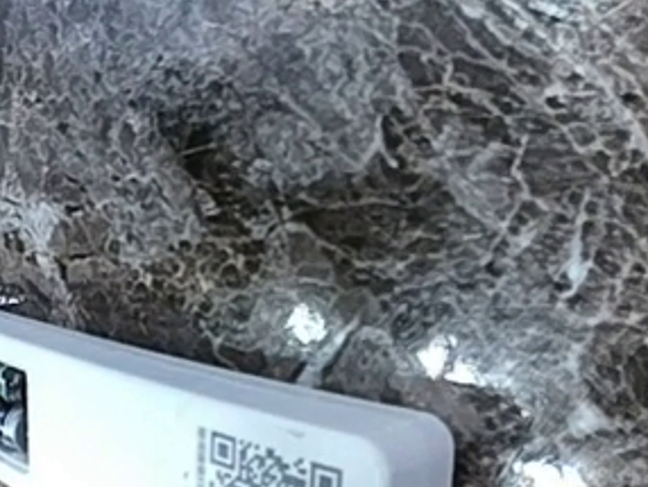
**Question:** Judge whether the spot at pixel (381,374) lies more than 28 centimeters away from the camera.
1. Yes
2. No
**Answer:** 2. No

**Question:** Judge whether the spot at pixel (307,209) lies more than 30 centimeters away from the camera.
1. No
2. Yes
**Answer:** 1. No

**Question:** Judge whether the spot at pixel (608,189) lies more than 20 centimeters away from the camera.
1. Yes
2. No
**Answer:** 2. No

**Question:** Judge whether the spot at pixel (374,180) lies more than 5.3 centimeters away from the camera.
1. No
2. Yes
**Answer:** 2. Yes

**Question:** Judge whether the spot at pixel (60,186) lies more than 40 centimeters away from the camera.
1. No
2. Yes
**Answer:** 1. No

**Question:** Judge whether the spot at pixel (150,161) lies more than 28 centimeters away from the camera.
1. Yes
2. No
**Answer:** 2. No

